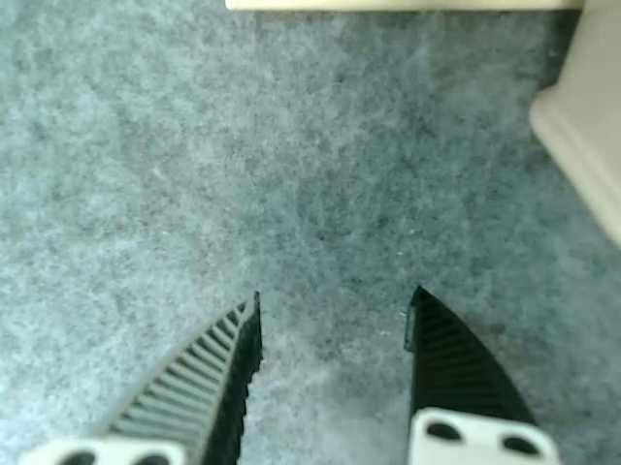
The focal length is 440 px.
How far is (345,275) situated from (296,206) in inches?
1.02

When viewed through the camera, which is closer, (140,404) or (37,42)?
(140,404)

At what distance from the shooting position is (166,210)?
13.2 centimetres

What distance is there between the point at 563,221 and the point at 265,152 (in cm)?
9.1

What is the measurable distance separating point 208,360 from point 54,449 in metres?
0.033

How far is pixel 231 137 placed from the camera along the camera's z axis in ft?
0.421

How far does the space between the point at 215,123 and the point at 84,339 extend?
7.9 centimetres

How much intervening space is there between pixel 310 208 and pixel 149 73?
60 millimetres

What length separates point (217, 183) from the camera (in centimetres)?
13.0

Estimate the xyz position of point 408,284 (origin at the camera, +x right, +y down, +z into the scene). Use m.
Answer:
(0.031, 0.015, 0.134)

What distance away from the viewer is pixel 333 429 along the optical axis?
140 millimetres

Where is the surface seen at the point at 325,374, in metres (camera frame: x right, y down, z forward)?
(0.005, 0.044, 0.138)

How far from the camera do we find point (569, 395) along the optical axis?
0.452 ft

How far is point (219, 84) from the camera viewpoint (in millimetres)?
126

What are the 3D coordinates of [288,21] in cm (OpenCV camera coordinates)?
(-0.6, -6.0, 12.4)

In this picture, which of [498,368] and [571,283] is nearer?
[498,368]

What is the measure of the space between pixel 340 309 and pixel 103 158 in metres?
0.084

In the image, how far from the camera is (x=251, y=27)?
0.408 feet

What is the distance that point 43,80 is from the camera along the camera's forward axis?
12.7cm

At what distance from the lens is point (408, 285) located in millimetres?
134

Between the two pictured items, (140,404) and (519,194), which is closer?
(140,404)
